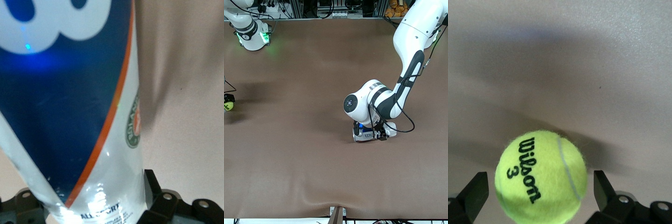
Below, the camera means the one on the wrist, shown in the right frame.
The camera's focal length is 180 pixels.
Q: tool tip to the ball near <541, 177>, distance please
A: 6.1cm
